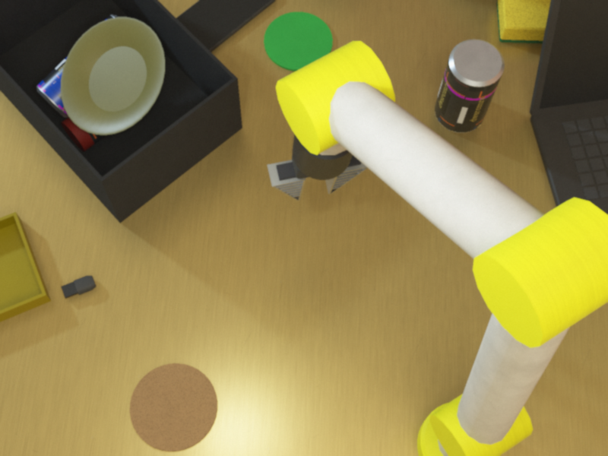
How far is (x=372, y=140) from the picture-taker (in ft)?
2.18

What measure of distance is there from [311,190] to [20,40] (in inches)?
17.48

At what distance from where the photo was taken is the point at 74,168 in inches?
43.24

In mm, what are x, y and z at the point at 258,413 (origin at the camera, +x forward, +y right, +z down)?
(1019, -52, 211)

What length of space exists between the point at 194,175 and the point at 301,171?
303 millimetres

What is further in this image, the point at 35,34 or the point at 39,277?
the point at 35,34

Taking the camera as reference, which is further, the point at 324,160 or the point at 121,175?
the point at 121,175

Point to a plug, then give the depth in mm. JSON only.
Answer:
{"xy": [79, 286], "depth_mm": 1059}

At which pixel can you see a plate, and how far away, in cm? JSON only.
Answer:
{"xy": [112, 76], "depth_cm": 106.6}

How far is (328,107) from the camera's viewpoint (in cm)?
70.3

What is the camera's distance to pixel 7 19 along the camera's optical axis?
1.15 meters

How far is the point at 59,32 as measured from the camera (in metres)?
1.21

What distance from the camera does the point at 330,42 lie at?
1206 mm

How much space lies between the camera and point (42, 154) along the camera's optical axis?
44.85 inches

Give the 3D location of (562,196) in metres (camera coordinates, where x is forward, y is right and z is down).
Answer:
(1.116, 0.322, -0.039)

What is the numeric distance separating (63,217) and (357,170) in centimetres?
40.1

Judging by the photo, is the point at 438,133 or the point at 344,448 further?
the point at 438,133

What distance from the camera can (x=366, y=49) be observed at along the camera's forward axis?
0.72m

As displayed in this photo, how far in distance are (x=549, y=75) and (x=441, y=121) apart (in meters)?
0.14
